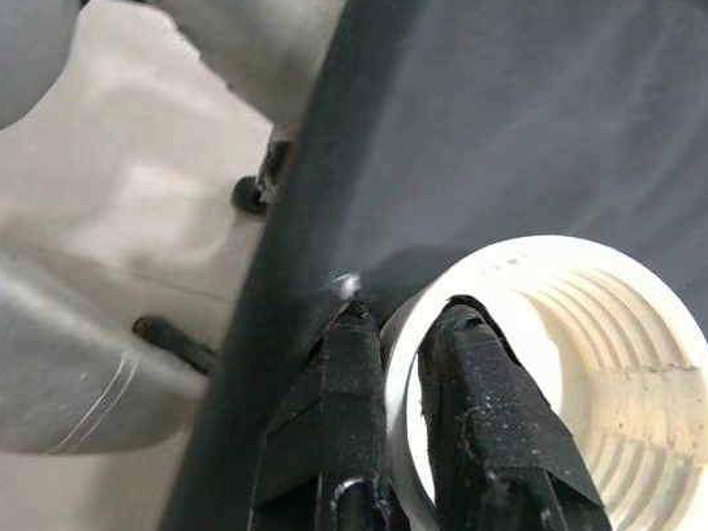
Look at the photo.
(1) Say which is more distant from the camera: point <70, 197> or point <579, 505>.
Solution: point <70, 197>
(2) what is distance of point <78, 228> to the camera
Give it in cm.
Solution: 82.7
(3) Is point <542, 419> less than 20 centimeters out from the lens?
Solution: yes
(4) Given point <569, 458> and point <186, 293>, return the one closer to the camera.
Solution: point <569, 458>
(5) Depth of point <460, 379> from the viewer in cm?
Solution: 7.3
